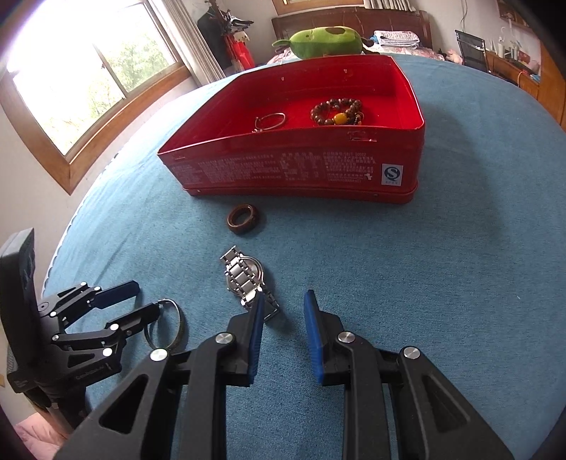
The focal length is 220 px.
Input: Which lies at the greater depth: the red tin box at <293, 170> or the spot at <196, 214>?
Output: the spot at <196, 214>
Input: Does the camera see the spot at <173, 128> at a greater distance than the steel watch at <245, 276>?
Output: yep
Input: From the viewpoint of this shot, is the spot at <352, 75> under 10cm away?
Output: nope
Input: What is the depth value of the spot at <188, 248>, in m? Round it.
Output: about 0.19m
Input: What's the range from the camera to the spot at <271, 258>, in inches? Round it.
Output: about 6in
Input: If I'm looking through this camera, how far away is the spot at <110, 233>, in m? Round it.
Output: about 0.27m
